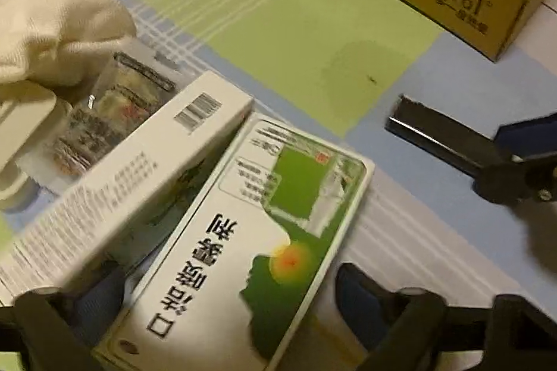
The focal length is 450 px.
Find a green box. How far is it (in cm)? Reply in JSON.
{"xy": [250, 255], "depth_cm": 15.2}
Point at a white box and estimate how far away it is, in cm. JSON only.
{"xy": [125, 189], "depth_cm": 16.0}
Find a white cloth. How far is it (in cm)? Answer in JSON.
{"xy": [36, 35], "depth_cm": 18.5}
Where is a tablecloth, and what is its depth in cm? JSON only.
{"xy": [292, 5], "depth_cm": 26.7}
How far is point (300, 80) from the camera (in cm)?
23.4
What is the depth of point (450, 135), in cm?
19.8
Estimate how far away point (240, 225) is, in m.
0.157
